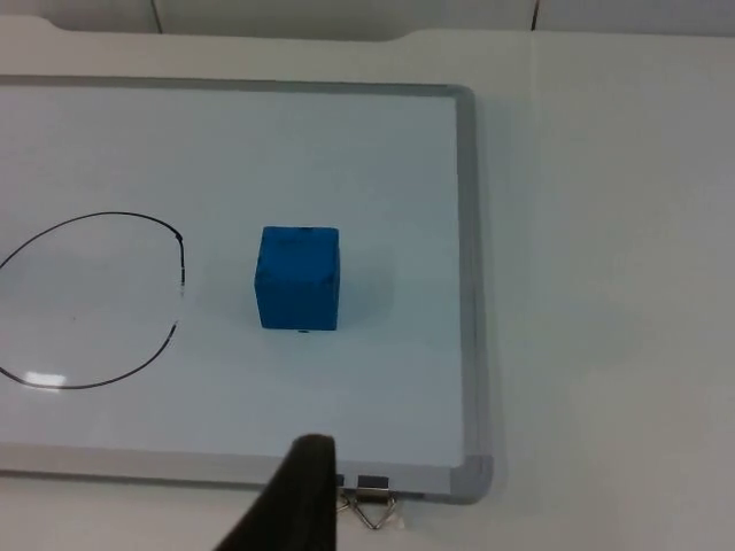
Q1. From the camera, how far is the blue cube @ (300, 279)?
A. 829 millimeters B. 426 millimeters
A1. B

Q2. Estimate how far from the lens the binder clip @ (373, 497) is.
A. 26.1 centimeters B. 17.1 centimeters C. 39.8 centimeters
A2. C

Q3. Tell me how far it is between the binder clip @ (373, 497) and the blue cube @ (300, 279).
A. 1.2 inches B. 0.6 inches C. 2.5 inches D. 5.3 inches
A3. D

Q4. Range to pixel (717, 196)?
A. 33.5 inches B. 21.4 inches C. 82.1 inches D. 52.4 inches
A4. B

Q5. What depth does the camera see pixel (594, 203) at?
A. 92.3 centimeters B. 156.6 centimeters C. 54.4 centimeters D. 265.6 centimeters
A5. C

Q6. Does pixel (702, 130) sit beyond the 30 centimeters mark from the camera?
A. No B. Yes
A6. B

